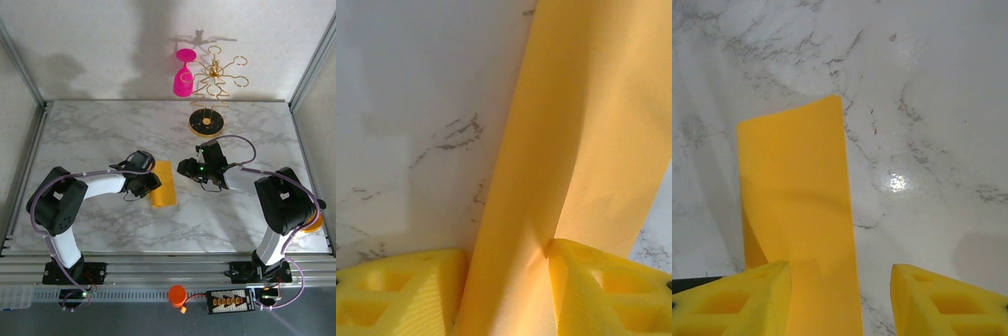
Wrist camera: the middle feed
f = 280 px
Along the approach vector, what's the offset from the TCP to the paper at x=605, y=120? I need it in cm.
1.8cm
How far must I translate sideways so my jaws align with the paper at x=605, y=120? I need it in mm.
34mm right
